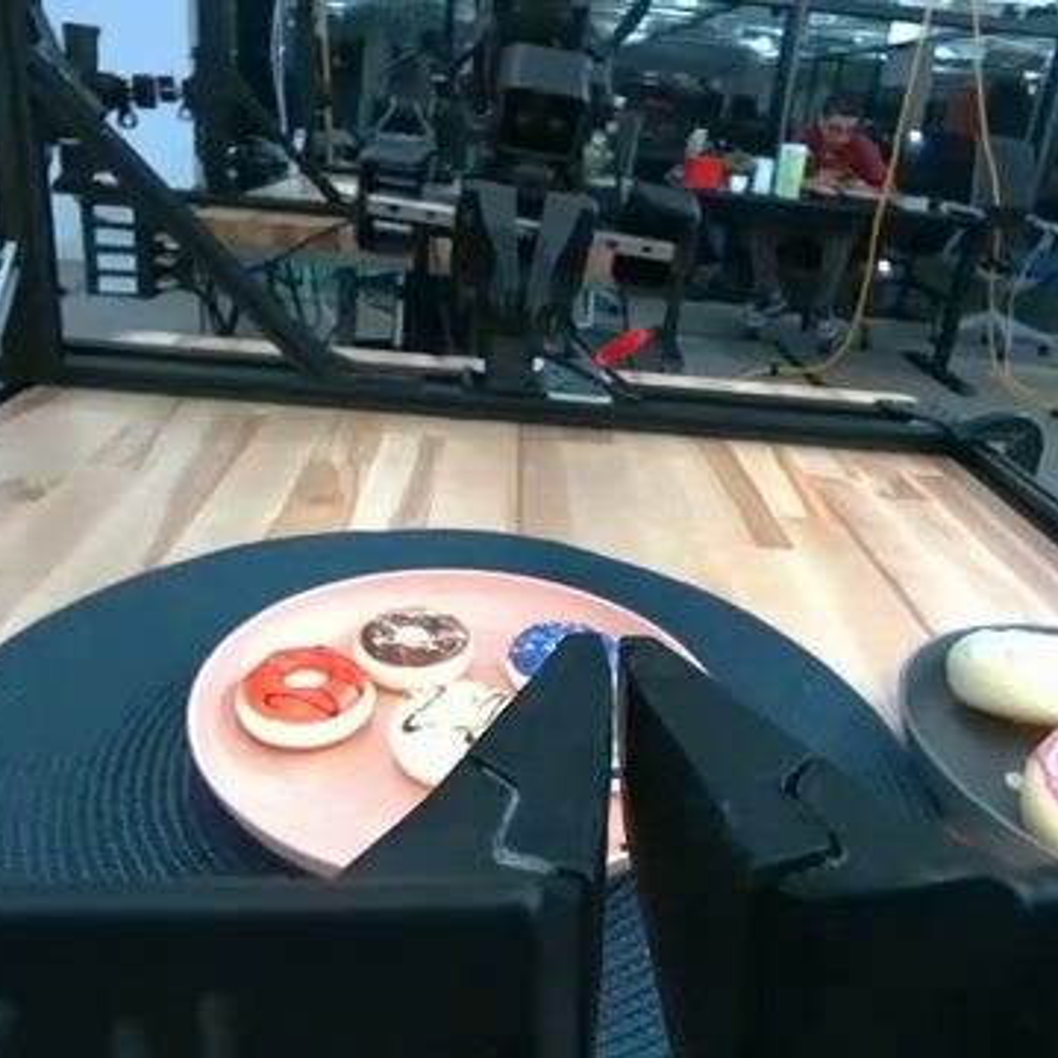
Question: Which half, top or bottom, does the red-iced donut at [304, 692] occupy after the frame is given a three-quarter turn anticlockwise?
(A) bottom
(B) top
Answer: B

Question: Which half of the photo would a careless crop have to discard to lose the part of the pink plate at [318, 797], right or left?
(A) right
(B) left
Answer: B

